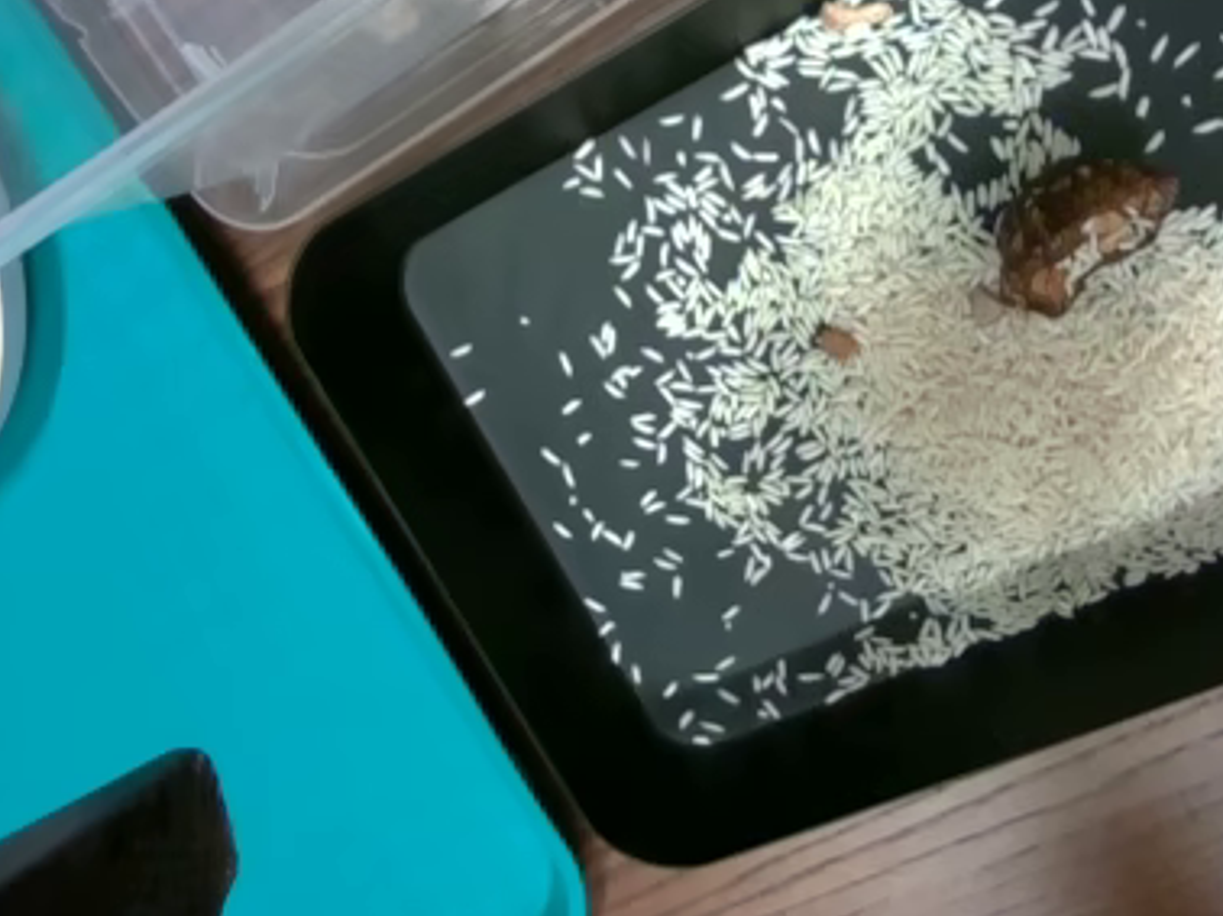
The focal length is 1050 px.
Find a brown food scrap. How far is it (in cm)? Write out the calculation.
Position in the image: (1098, 202)
Edges: (1000, 284), (1146, 165)
Span in pixels = sqrt((1146 - 1000)^2 + (284 - 165)^2) = 188 px
Real span ≈ 4.0 cm
Depth = focal length * real span / span in pixels = 1050 * 4.0 / 188 = 22.3 cm
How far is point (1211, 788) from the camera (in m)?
0.29
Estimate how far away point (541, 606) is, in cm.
29.5
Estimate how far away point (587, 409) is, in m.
0.28
